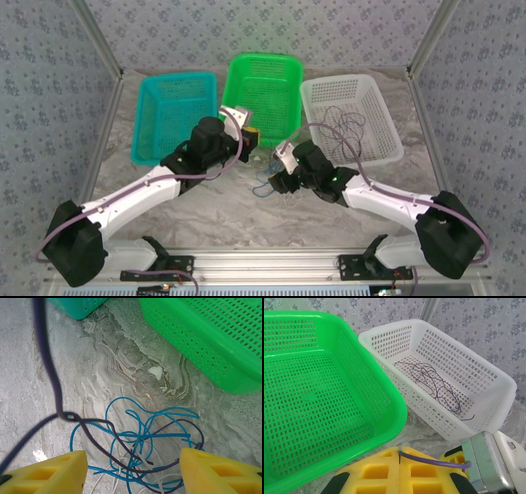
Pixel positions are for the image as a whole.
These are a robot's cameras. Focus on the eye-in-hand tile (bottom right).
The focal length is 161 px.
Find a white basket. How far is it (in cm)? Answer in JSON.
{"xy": [448, 355], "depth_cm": 49.2}
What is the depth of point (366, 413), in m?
0.35
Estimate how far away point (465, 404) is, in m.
0.46
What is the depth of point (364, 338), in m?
0.37
